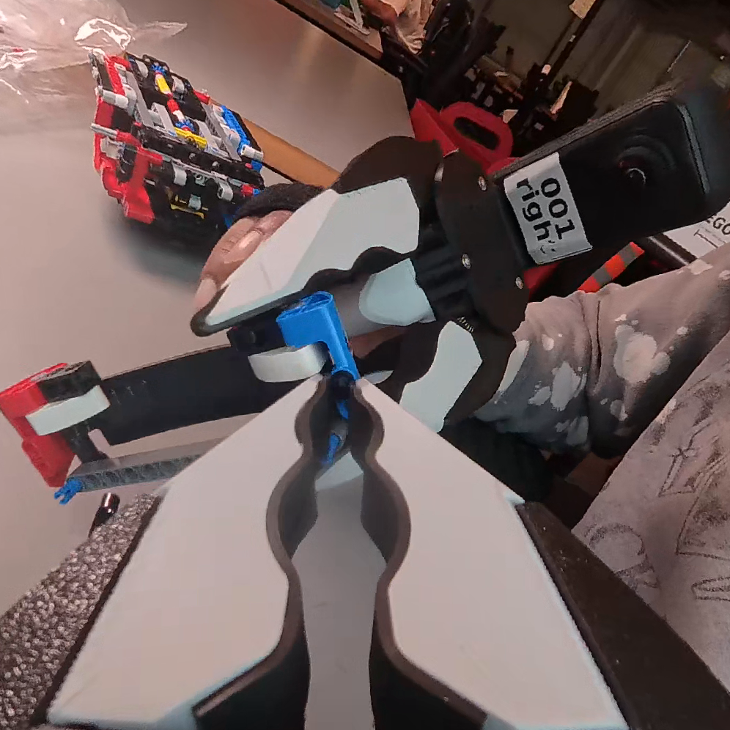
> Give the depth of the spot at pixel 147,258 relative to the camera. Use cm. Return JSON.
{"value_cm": 42.2}
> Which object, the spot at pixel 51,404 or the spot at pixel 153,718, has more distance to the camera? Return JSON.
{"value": "spot at pixel 51,404"}
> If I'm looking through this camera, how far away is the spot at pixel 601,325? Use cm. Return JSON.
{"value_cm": 42.0}
